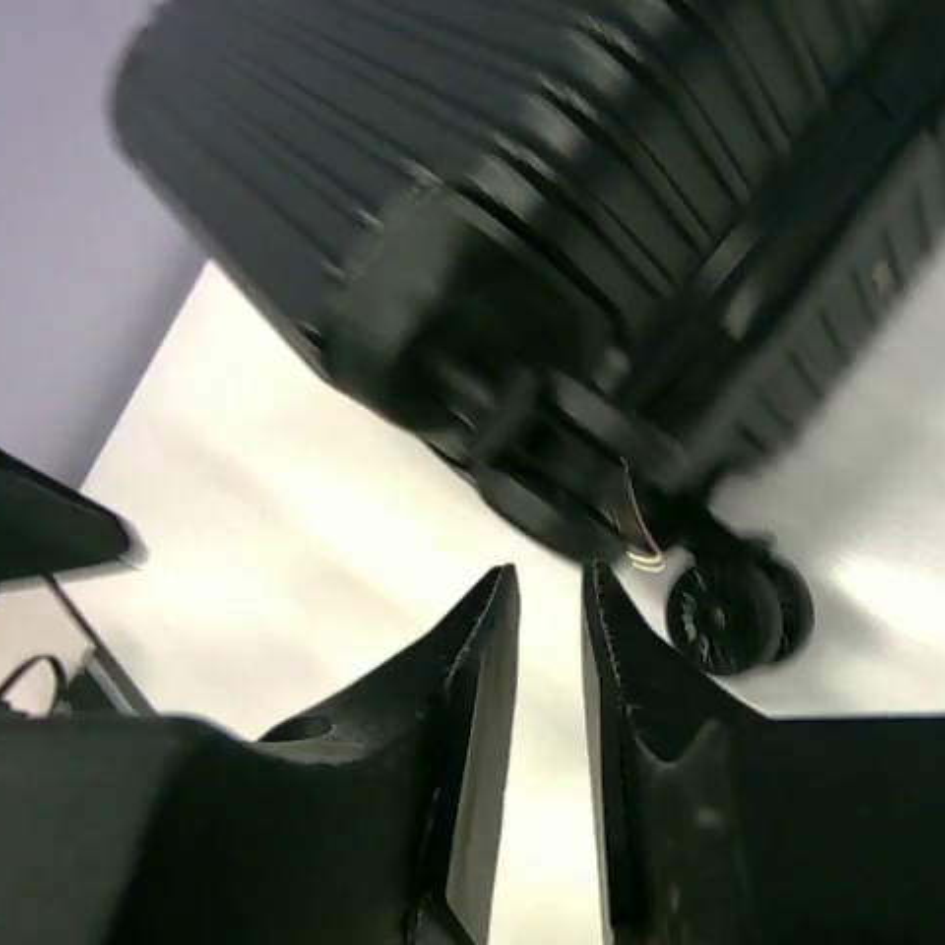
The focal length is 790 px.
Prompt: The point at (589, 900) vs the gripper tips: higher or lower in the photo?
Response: lower

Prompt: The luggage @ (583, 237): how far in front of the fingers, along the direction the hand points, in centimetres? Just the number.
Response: 12.3

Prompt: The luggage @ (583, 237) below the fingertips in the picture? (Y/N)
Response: N

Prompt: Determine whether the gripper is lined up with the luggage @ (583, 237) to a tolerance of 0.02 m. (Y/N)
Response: Y

